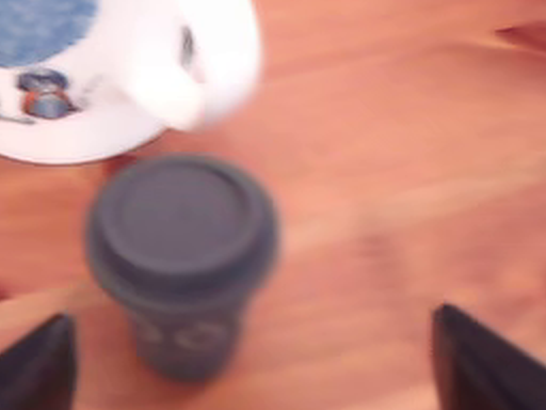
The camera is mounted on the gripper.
distance camera to the capsule seen at x=182, y=259: 17 centimetres.
Euclidean the capsule seen at x=182, y=259–the surface at x=15, y=163: 9 centimetres.
distance from camera to the surface at x=161, y=43: 21 centimetres.
